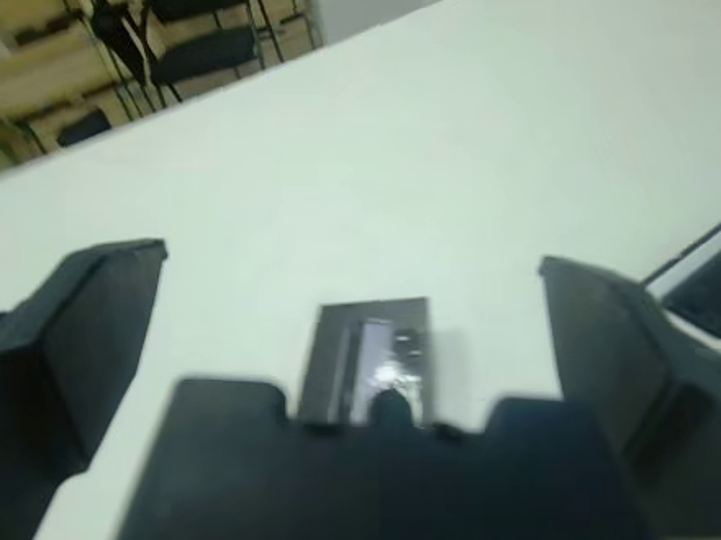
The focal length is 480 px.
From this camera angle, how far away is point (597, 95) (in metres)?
0.391

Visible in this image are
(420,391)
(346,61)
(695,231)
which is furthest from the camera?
(346,61)

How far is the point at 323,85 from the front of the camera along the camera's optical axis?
56.0 cm

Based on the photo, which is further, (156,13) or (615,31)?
(156,13)

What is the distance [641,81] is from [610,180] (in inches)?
5.81

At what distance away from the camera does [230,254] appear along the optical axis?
338mm

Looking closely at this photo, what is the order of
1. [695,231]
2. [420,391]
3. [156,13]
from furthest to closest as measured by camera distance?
[156,13], [695,231], [420,391]

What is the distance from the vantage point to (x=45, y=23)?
2424 millimetres

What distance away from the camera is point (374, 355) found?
20.1cm

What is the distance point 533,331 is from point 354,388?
0.094m

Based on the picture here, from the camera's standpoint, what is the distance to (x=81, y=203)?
46.7 cm

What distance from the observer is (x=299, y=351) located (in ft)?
0.821

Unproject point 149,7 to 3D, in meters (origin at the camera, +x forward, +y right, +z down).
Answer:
(2.193, -0.934, -1.165)

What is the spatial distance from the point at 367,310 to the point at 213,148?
344 millimetres

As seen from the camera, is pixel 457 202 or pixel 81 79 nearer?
pixel 457 202

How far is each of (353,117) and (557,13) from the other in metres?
0.291

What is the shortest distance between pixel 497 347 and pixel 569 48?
384mm

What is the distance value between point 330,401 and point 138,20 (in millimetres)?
2531

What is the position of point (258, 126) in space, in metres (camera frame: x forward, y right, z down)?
(0.510, -0.107, -0.149)

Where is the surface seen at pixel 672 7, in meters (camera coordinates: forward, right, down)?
(0.505, 0.315, -0.265)

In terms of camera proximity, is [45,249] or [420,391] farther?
[45,249]

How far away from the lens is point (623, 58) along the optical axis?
435mm

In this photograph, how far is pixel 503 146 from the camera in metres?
0.367
